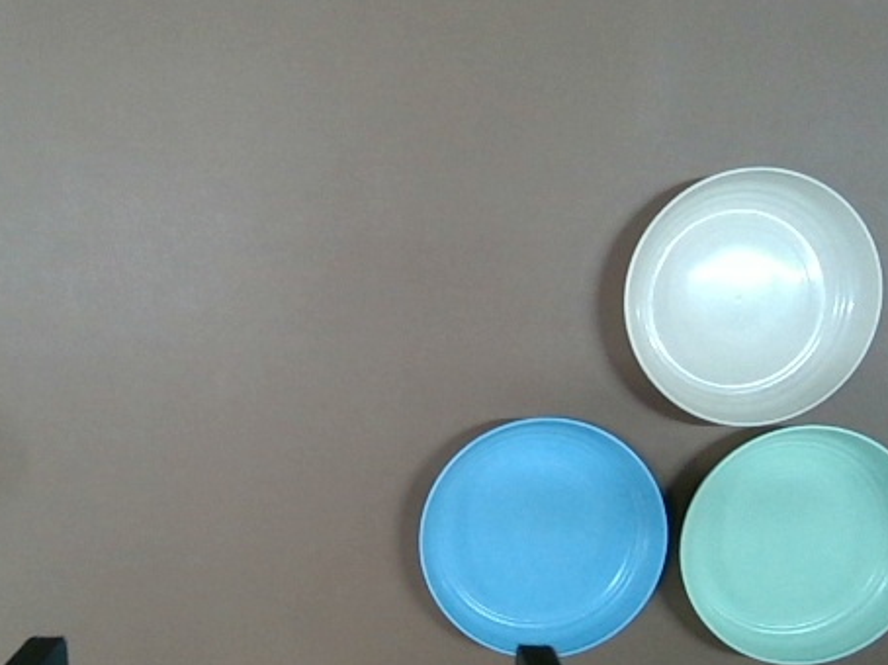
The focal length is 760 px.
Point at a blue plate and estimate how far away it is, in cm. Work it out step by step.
Position in the image: (544, 532)
Opposite edges: (421, 536), (666, 536)
Apparent size = 666 - 421 = 245 px
True size ≈ 19.4 cm
Distance from the camera = focal length · true size / apparent size = 760 · 19.4 / 245 = 60.2 cm
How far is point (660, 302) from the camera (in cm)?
59.1
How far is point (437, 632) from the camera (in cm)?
63.7
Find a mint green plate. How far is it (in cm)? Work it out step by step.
Position in the image: (806, 529)
Opposite edges: (805, 427), (805, 664)
Apparent size = 664 - 427 = 237 px
True size ≈ 19.6 cm
Distance from the camera = focal length · true size / apparent size = 760 · 19.6 / 237 = 62.9 cm
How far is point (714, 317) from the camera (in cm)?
59.3
